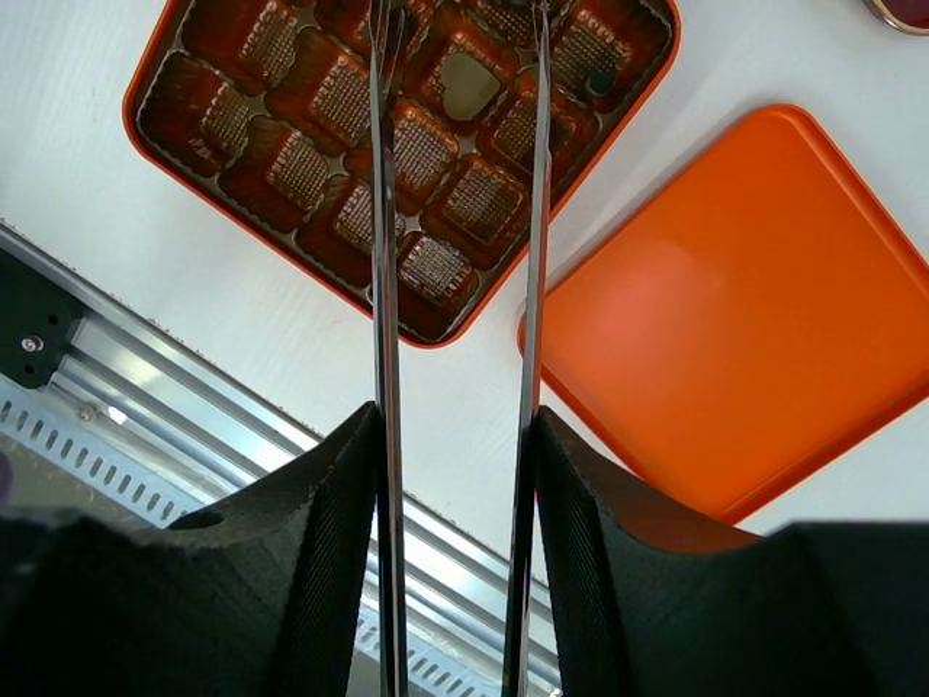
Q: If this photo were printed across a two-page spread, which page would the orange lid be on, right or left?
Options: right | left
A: right
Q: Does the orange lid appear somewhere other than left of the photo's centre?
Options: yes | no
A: yes
